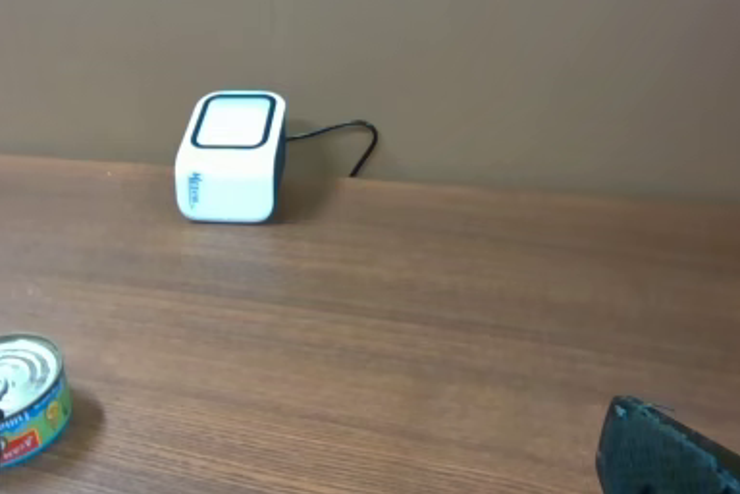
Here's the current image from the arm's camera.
How far off is the tin can at pixel (6,369) from the hand's fingertips? Use inches.
=> 12.0
